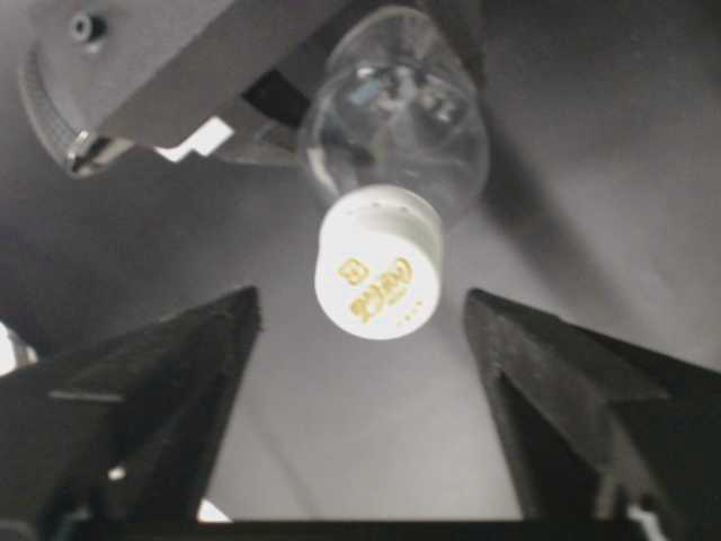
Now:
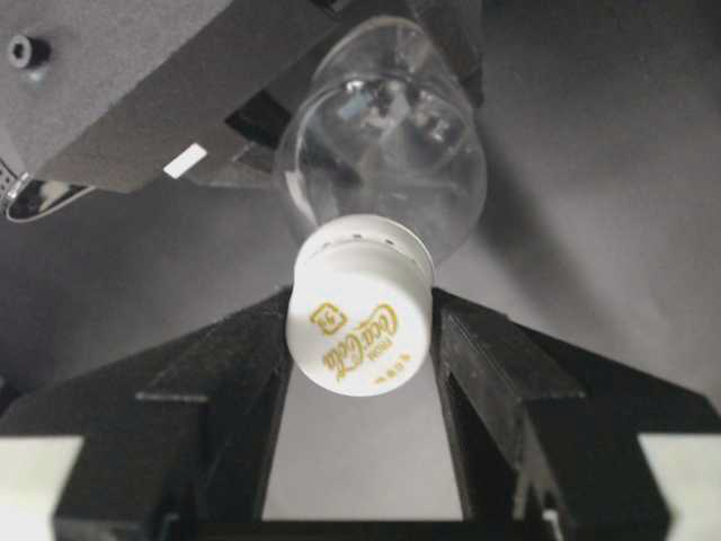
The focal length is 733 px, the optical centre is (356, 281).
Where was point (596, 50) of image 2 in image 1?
[592, 32]
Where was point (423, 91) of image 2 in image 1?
[429, 75]
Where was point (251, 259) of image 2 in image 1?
[270, 239]
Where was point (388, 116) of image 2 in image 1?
[397, 99]
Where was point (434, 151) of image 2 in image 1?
[441, 131]
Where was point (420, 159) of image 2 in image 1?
[423, 137]
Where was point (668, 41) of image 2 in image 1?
[660, 22]
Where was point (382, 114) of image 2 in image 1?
[392, 97]
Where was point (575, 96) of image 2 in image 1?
[573, 77]
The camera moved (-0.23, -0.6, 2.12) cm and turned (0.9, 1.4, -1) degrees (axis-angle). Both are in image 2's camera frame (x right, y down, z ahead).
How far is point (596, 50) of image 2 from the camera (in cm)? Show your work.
Same point in image 1: (592, 32)
Lens distortion: small
Without the rotation = (592, 32) rotated by (-0.9, -1.4, 1) degrees = (575, 51)
Disparity in x = 575 - 596 = -21 px
Pixels from centre = 575 - 356 = 219 px
Depth = (focal length · move right - pixels from centre · move ahead) / disparity = (733 · (-0.23) - 219 · 2.12) / (-21) = (-168.59 - 464.28) / (-21) = -632.87 / (-21) = 30.1 cm
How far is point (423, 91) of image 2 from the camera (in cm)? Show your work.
Same point in image 1: (429, 75)
Lens distortion: small
Without the rotation = (429, 75) rotated by (-0.9, -1.4, 1) degrees = (414, 89)
Disparity in x = 414 - 423 = -9 px, too small to triangulate
Depth ≈ 21.9 cm
